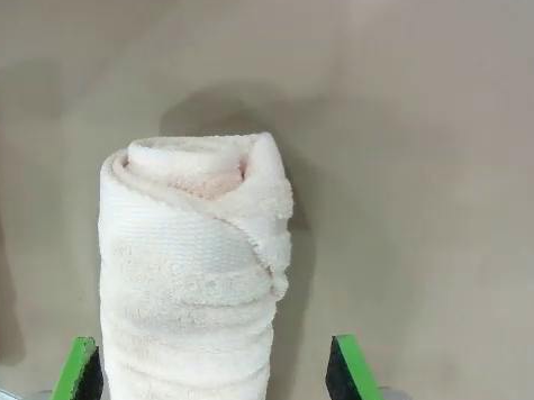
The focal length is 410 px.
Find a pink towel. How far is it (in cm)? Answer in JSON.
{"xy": [193, 327], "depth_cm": 14.4}
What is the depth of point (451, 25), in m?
0.14
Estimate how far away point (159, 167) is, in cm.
13.7
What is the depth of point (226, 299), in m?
0.14
